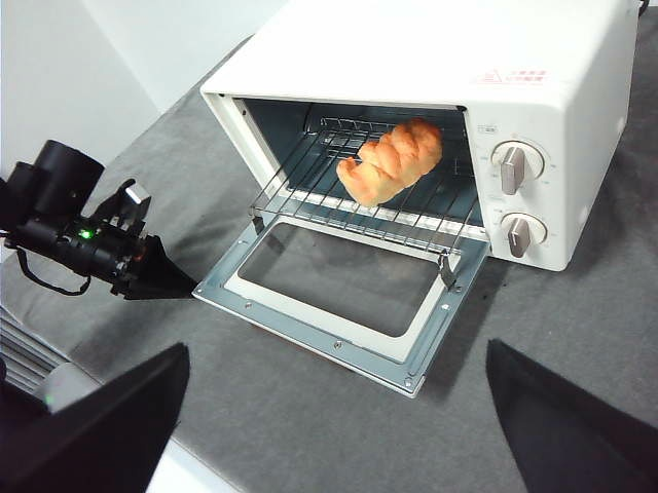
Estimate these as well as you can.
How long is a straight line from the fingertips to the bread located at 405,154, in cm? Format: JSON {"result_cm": 34.3}
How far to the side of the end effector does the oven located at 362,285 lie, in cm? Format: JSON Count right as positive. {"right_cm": 2.7}
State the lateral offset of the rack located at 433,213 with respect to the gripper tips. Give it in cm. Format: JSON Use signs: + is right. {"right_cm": 10.5}
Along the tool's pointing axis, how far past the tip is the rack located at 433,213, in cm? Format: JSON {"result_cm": 37.9}
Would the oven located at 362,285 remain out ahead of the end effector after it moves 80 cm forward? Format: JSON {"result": false}
